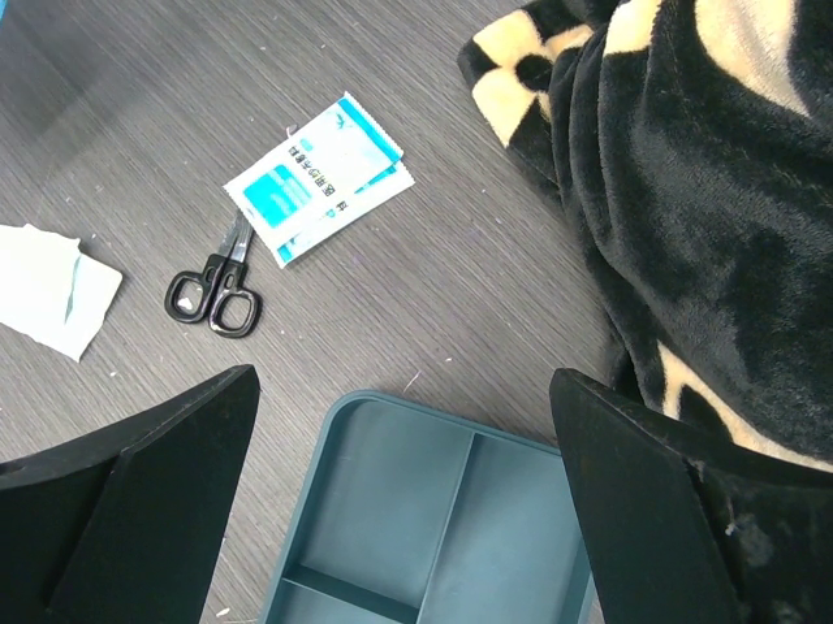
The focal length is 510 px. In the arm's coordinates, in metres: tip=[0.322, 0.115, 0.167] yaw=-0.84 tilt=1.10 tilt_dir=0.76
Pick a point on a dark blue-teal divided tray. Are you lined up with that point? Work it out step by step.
Dark blue-teal divided tray: at (435, 519)
Spot straight below the gripper: (419, 404)
Offset right in the picture ≈ 0.008 m
Offset up in the picture ≈ -0.063 m
Picture right, in the arm's axes = (cos(yaw), sin(yaw)) = (cos(-0.84), sin(-0.84)) = (0.667, -0.745)
Picture up, in the arm's axes = (-sin(yaw), cos(yaw)) = (0.745, 0.667)
Move = offset right × picture right + offset up × picture up = 0.008 × (0.667, -0.745) + (-0.063) × (0.745, 0.667) = (-0.042, -0.048) m
New position = tip + move = (0.322, 0.115) + (-0.042, -0.048) = (0.280, 0.067) m
Length of the move = √((-0.042)² + (-0.048)²) = 0.064 m
Lined up (within 0.02 m)? 0.064 ≥ 0.02, so no
